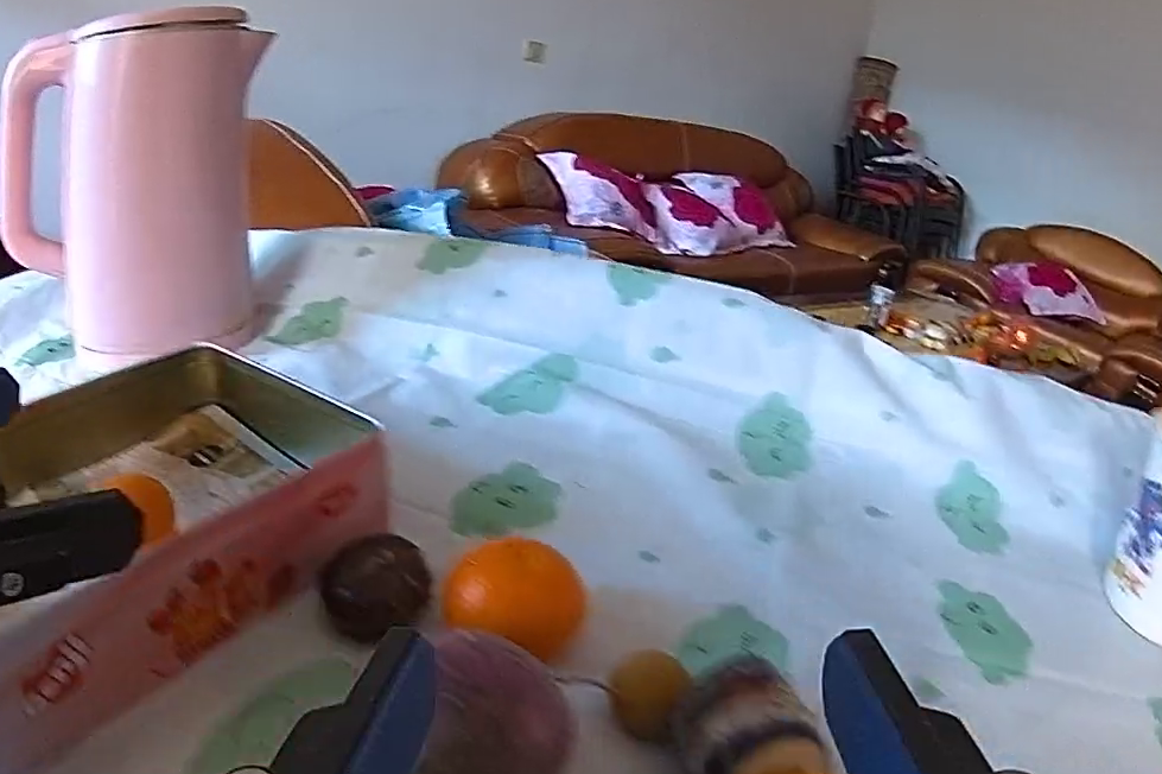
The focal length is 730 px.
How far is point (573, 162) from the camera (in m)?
2.506
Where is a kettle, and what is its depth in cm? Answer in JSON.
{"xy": [152, 257], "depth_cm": 36.4}
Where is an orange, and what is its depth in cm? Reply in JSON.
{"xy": [514, 589], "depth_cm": 22.3}
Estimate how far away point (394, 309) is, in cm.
46.6
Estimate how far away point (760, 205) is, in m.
3.092
